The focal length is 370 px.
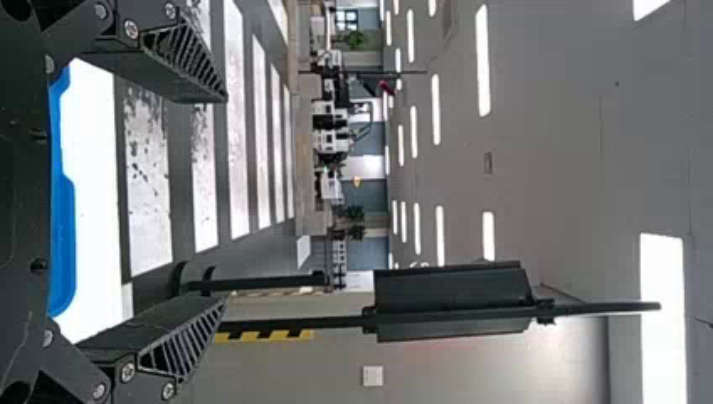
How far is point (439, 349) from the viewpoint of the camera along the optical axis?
233.3 cm

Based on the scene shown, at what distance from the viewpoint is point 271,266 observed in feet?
15.51

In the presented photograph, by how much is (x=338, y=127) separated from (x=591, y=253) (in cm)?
853.0

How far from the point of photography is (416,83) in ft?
27.55

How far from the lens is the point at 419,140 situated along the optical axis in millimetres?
8409

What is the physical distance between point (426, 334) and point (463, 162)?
4047 mm

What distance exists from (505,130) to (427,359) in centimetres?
257.1

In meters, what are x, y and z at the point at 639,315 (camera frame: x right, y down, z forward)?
(1.628, 0.662, 2.072)

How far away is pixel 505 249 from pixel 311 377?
100.83 inches

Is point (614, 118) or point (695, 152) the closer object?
point (695, 152)

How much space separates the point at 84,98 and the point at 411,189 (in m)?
9.20

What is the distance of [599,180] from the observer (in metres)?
2.39

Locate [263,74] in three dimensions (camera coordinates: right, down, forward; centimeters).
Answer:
(-117.7, -158.0, 455.5)

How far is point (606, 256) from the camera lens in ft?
7.69

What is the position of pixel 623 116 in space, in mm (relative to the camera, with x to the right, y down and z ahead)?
(1591, -501, 2154)

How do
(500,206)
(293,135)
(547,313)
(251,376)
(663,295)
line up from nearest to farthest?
(547,313) → (663,295) → (251,376) → (500,206) → (293,135)

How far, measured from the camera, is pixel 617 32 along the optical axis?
217.3 centimetres

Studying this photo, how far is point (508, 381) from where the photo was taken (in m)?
2.33

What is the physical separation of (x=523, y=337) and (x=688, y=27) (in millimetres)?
1881

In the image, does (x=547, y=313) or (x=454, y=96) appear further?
(x=454, y=96)

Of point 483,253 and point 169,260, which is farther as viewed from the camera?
point 483,253

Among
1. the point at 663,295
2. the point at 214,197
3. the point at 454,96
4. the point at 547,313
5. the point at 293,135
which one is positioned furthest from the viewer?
the point at 293,135

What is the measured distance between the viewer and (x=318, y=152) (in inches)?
393.28
